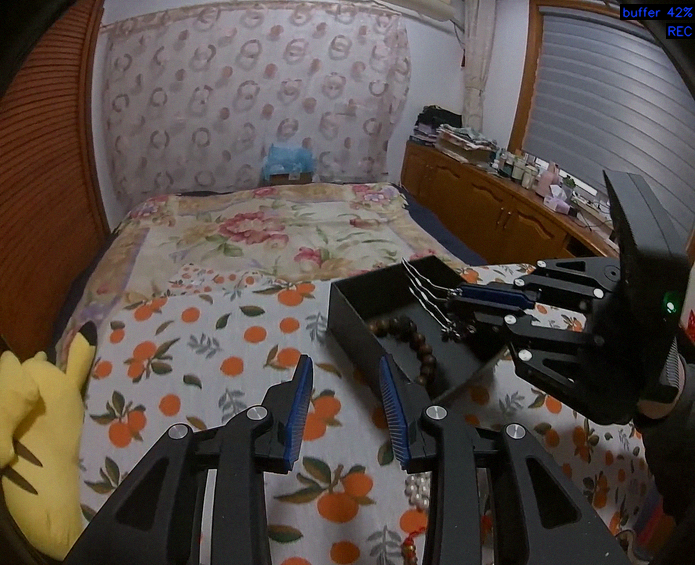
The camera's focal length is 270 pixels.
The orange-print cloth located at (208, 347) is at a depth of 220 mm.
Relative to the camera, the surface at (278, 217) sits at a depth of 1035 mm.
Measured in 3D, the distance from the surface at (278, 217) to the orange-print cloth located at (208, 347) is 906 mm.
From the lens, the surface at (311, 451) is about 168 mm away.
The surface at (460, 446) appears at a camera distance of 60 mm.
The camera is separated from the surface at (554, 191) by 1017 mm.
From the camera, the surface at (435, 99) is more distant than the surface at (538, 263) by 1549 mm.
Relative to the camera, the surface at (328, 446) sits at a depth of 173 mm.
